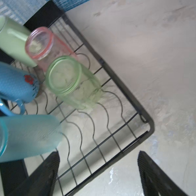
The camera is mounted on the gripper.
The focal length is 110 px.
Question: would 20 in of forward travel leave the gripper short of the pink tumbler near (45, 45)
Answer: no

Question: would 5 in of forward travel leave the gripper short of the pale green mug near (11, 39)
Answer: yes

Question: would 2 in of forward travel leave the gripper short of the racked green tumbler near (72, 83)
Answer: yes

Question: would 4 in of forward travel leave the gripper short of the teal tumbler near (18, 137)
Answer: no

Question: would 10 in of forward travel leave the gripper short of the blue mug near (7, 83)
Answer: no

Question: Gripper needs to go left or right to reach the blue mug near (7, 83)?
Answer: The blue mug near (7, 83)? left.

